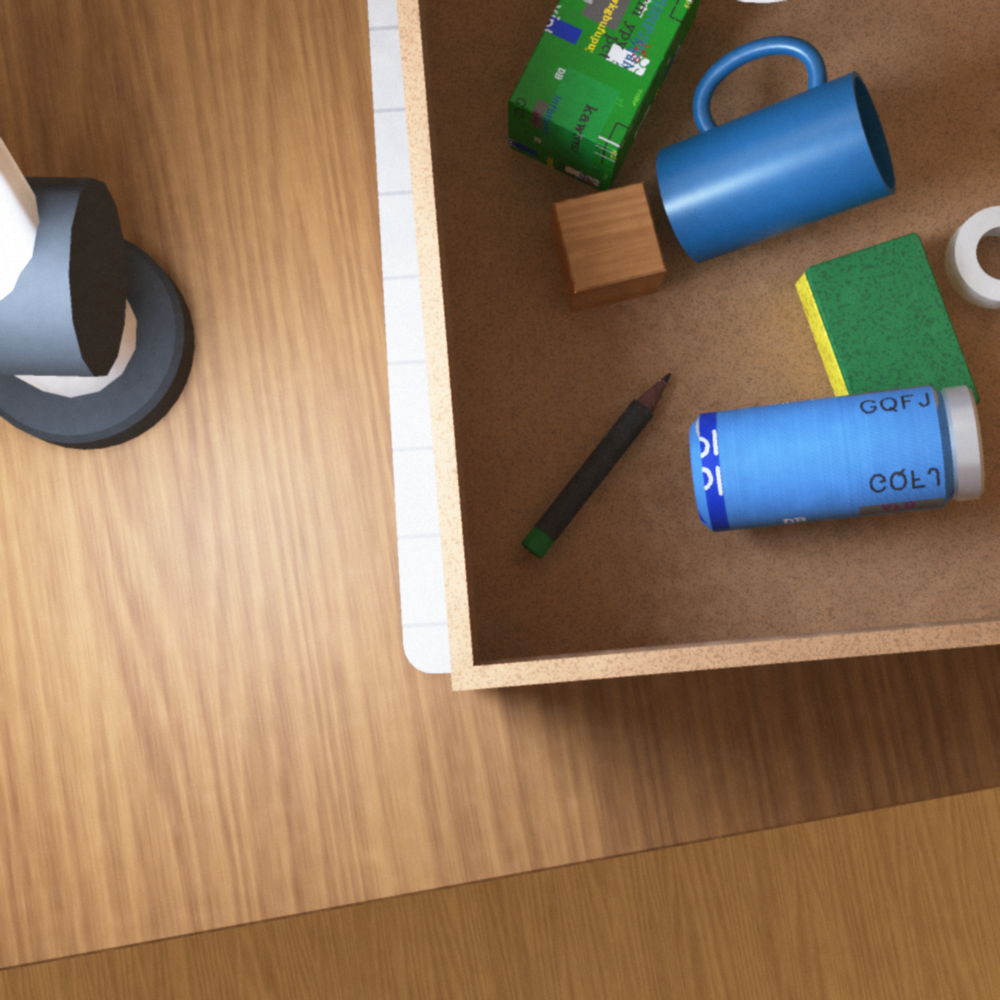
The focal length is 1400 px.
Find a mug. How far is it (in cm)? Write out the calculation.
Pixel: (774, 158)
Edge pixels: (657, 176), (872, 100)
Size in pixels = sqrt((872 - 657)^2 + (176 - 100)^2) = 228 px
Actual size ≈ 12.5 cm
Distance from the camera = focal length * actual size / size in pixels = 1400 * 12.5 / 228 = 76.8 cm
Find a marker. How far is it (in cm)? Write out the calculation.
Pixel: (593, 471)
Edge pixels: (530, 551), (670, 373)
Size in pixels = sqrt((670 - 530)^2 + (551 - 373)^2) = 226 px
Actual size ≈ 13.1 cm
Distance from the camera = focal length * actual size / size in pixels = 1400 * 13.1 / 226 = 81.2 cm
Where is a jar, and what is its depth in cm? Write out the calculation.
Pixel: (836, 457)
Edge pixels: (693, 476), (981, 440)
Size in pixels = sqrt((981 - 693)^2 + (476 - 440)^2) = 290 px
Actual size ≈ 14.6 cm
Distance from the camera = focal length * actual size / size in pixels = 1400 * 14.6 / 290 = 70.5 cm
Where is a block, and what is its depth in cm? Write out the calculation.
Pixel: (607, 247)
Edge pixels: (593, 193), (620, 301)
Size in pixels = sqrt((620 - 593)^2 + (301 - 193)^2) = 111 px
Actual size ≈ 6.5 cm
Distance from the camera = focal length * actual size / size in pixels = 1400 * 6.5 / 111 = 82.0 cm
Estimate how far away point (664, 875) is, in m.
1.480
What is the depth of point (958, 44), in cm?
83.7
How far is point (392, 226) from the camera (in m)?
0.830
